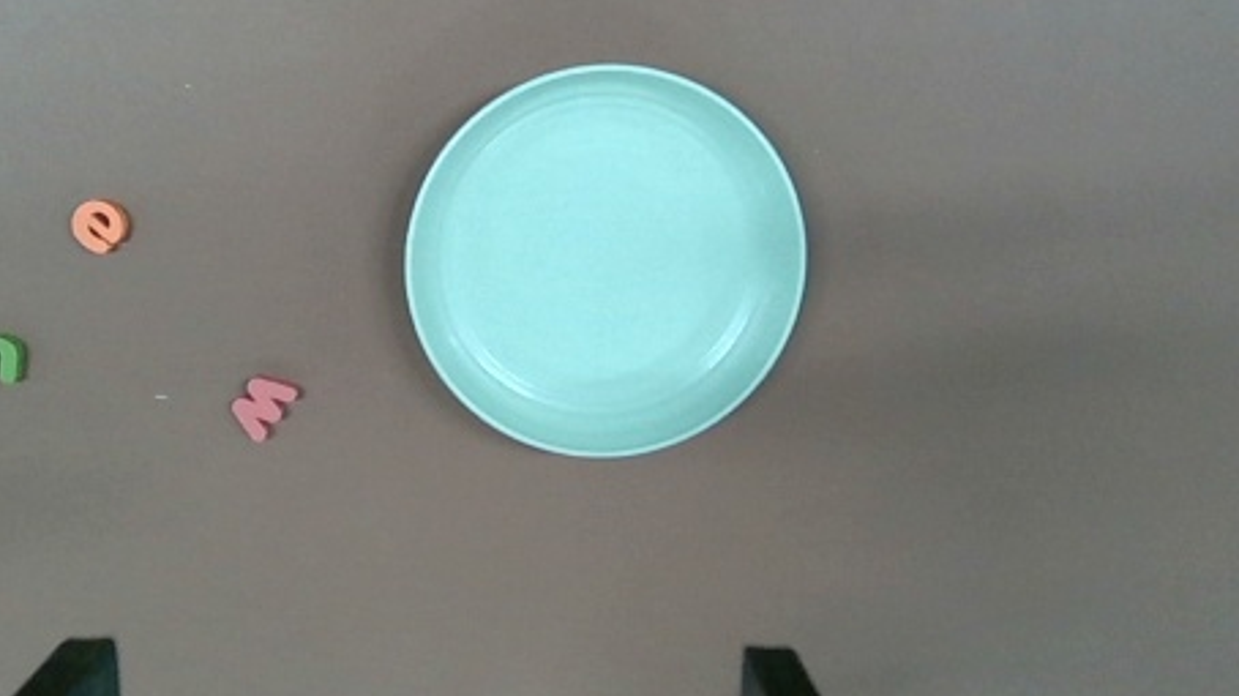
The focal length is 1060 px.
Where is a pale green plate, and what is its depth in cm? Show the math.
Pixel: (604, 257)
Edge pixels: (405, 260), (806, 260)
Apparent size = 806 - 405 = 401 px
True size ≈ 19.8 cm
Depth = focal length · true size / apparent size = 1060 · 19.8 / 401 = 52.3 cm
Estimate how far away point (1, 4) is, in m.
0.512
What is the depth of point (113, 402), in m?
0.559
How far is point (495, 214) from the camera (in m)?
0.534
